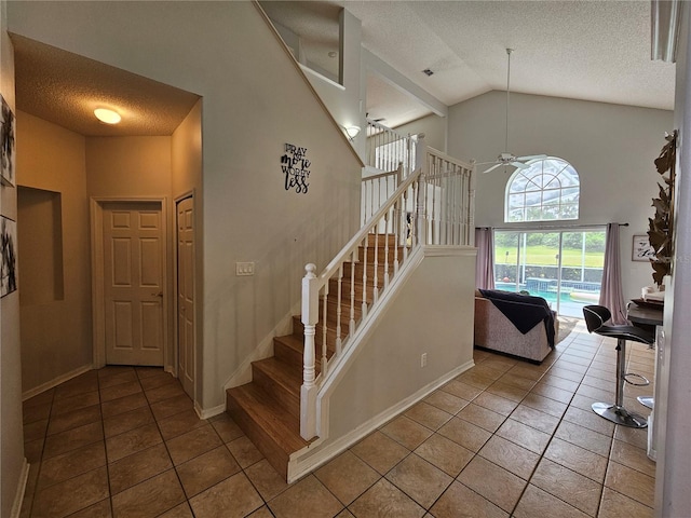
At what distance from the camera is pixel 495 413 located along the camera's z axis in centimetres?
263

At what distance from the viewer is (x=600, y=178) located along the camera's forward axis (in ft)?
20.1

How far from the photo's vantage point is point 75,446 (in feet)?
6.97

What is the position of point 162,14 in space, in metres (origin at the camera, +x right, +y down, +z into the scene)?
(-1.33, -1.77, 2.14)

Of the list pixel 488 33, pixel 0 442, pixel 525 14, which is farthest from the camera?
pixel 488 33

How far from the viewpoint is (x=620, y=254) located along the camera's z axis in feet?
19.4

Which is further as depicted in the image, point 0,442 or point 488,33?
point 488,33

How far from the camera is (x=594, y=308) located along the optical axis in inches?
119

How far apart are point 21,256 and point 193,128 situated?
2.18 meters

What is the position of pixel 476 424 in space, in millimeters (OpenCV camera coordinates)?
(1098, 1387, 2469)

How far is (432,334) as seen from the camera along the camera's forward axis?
2.99 metres

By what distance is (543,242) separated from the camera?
704cm

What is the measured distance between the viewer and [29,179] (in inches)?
108

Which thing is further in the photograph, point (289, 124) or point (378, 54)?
point (378, 54)

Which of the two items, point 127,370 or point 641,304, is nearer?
point 641,304

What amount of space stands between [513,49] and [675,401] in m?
6.11

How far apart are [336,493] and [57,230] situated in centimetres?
365

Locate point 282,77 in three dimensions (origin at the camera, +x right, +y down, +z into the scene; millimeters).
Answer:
(-604, -1741, 2822)

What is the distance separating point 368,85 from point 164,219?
18.2 feet

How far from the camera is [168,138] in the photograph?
322 centimetres

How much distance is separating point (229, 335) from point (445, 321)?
215 cm

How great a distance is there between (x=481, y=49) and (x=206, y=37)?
5106 millimetres

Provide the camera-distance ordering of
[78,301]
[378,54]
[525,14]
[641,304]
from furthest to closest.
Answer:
[378,54] > [525,14] > [78,301] > [641,304]
